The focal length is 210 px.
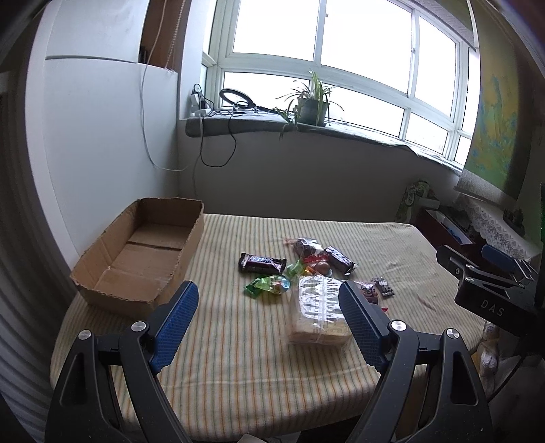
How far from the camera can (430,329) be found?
0.831ft

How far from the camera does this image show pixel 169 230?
0.42m

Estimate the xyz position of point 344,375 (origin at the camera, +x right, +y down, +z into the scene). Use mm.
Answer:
(97, 189, 205)

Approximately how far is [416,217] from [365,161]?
409mm

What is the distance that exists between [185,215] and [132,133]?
276 millimetres

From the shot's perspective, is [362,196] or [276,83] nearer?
[362,196]

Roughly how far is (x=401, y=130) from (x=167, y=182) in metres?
1.83

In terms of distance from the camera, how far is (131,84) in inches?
13.55

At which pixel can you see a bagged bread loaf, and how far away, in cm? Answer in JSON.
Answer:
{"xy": [318, 311], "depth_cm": 25.2}

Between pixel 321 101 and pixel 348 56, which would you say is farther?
pixel 348 56

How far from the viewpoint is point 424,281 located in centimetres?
35.4

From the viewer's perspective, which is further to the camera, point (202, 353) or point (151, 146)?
point (151, 146)

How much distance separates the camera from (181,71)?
58.9cm

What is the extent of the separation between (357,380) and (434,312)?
0.23 meters

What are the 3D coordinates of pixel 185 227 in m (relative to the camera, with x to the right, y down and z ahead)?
(-0.181, 0.001, 0.434)

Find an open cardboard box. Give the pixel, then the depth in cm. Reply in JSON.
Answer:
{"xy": [136, 255], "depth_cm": 33.9}

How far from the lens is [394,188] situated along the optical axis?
35.62 inches

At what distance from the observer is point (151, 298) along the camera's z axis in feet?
0.89

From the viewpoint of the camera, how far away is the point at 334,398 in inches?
6.96
